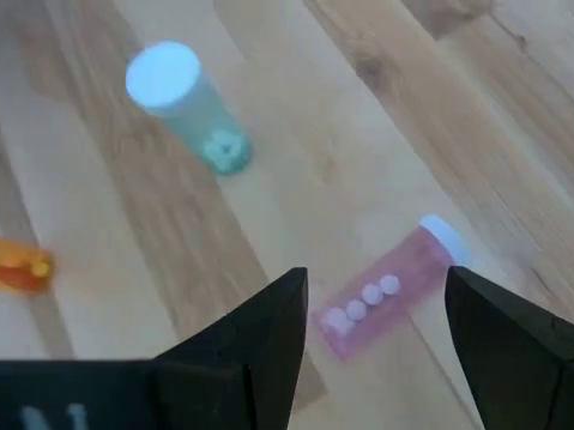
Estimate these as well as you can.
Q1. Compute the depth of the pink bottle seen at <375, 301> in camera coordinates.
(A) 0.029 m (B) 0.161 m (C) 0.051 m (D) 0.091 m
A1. (B)

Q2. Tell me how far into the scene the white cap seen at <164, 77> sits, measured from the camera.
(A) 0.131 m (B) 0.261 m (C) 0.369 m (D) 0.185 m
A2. (A)

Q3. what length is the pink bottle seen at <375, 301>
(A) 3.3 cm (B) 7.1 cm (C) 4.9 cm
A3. (B)

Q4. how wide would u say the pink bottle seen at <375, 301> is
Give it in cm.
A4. 2.3 cm.

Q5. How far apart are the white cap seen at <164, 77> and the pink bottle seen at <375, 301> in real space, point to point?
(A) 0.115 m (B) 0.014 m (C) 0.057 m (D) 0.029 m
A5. (A)

